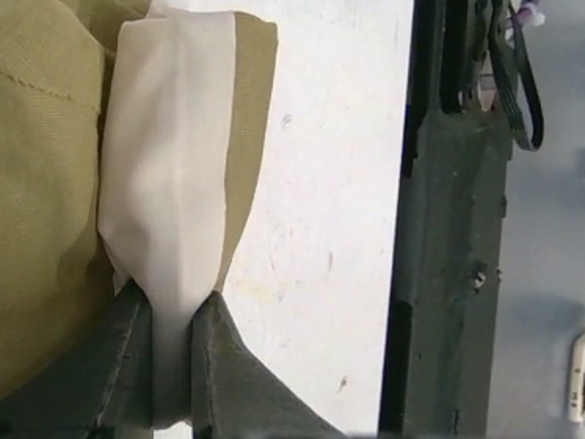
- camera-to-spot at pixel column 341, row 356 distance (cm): 25.5
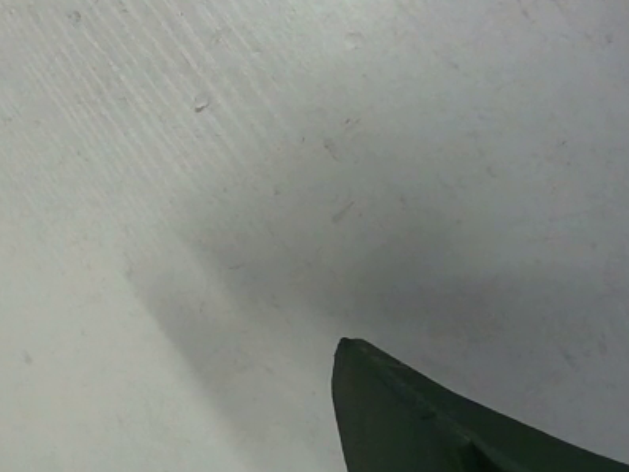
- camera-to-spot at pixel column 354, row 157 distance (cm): 14.4
